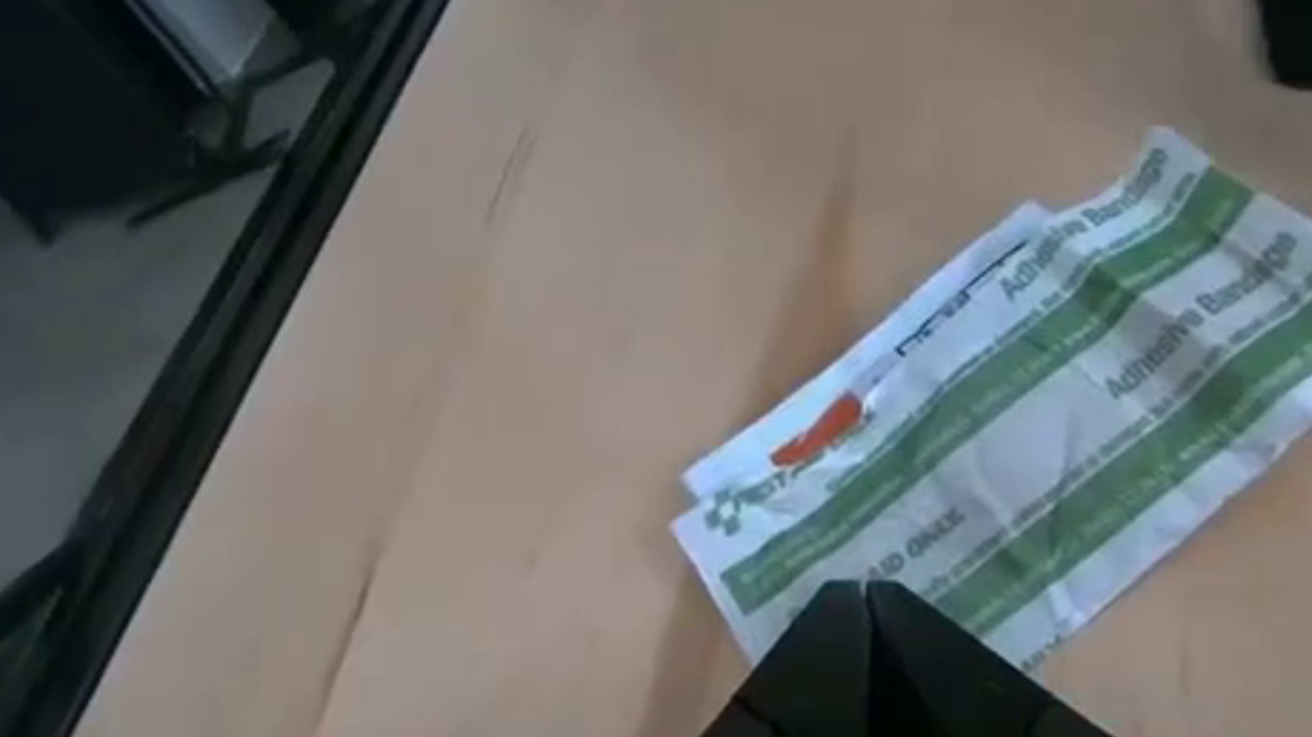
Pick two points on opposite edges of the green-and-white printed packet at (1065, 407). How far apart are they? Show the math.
True size ≈ 8.3 cm
Edge pixels: (750, 652), (1308, 220)
Apparent size = √((1308 − 750)² + (652 − 220)²) = 706 px
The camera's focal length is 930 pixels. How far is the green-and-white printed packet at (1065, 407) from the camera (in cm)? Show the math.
Distance from the camera = focal length × true size / apparent size = 930 × 8.3 / 706 = 10.9 cm
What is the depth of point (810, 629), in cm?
8.9
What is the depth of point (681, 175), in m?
0.155
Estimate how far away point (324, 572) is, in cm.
13.5
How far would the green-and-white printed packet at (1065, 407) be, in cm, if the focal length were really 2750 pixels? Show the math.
Distance from the camera = focal length × true size / apparent size = 2750 × 8.3 / 706 = 32.3 cm
